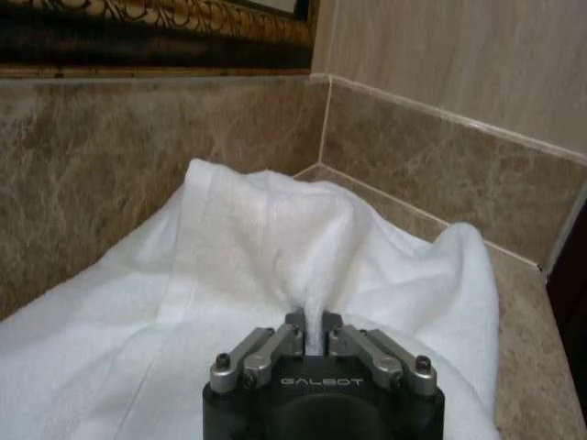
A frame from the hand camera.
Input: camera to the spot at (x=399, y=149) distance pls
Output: 48 cm
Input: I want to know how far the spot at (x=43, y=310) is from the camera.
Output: 20 cm
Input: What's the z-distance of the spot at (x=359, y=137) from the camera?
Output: 51 cm
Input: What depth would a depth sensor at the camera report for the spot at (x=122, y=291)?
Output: 22 cm
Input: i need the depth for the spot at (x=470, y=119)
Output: 43 cm
